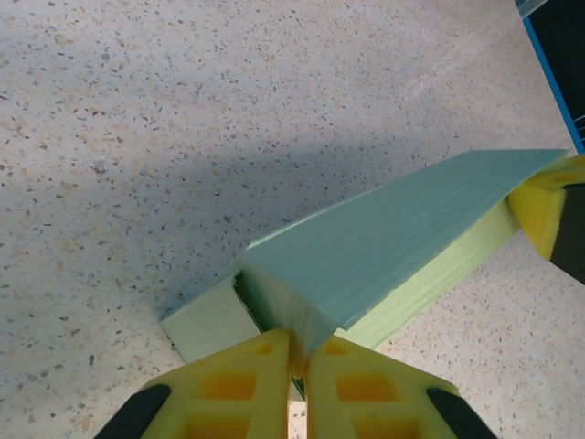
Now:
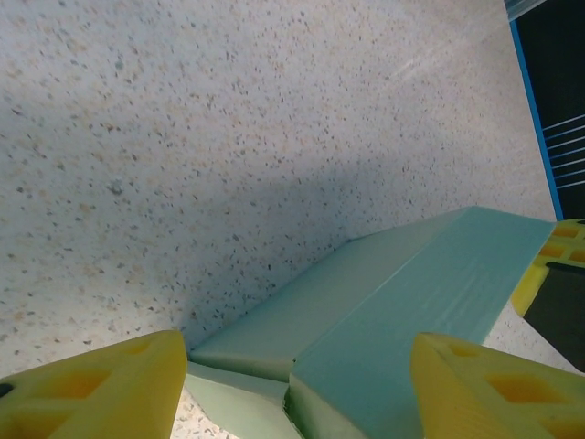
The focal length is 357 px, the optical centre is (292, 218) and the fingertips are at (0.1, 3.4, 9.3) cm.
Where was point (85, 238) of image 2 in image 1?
[65, 214]
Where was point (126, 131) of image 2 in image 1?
[111, 115]
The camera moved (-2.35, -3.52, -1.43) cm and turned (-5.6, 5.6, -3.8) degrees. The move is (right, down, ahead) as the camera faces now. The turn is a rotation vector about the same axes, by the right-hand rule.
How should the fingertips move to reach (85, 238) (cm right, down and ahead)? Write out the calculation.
Match in image 1: (65, 214)
Lens distortion: small
Corrected for the turn = (65, 214) rotated by (5.6, -5.6, 3.8) degrees = (12, 160)
Parallax in y = 160 - 238 = -78 px
Pixels from centre = 160 - 218 = -58 px
Depth = (focal length · move down - pixels from centre · move ahead) / parallax = (357 · (-3.52) - (-58) · (-1.43)) / (-78) = (-1256.64 - 82.94) / (-78) = -1339.58 / (-78) = 17.2 cm
Right of the camera = (x - centre x) · depth / focal length = (85 - 292) · 17.2 / 357 = -10.0 cm
Down from the camera = (y - centre y) · depth / focal length = (238 - 218) · 17.2 / 357 = 1.0 cm
Offset = (right, down, depth) - fingertips = (-10.0, 1.0, 17.2) - (0.1, 3.4, 9.3) = (-10.1, -2.4, 7.9) cm
Between the fingers? no
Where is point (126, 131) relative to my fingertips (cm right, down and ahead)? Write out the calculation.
Match in image 1: (111, 115)
Lens distortion: small
Corrected for the turn = (111, 115) rotated by (5.6, -5.6, 3.8) degrees = (66, 54)
Parallax in y = 54 - 131 = -77 px
Pixels from centre = 54 - 218 = -164 px
Depth = (focal length · move down - pixels from centre · move ahead) / parallax = (357 · (-3.52) - (-164) · (-1.43)) / (-77) = (-1256.64 - 234.52) / (-77) = -1491.16 / (-77) = 19.4 cm
Right of the camera = (x - centre x) · depth / focal length = (126 - 292) · 19.4 / 357 = -9.0 cm
Down from the camera = (y - centre y) · depth / focal length = (131 - 218) · 19.4 / 357 = -4.7 cm
Offset = (right, down, depth) - fingertips = (-9.0, -4.7, 19.4) - (0.1, 3.4, 9.3) = (-9.1, -8.1, 10.1) cm
Between the fingers? no
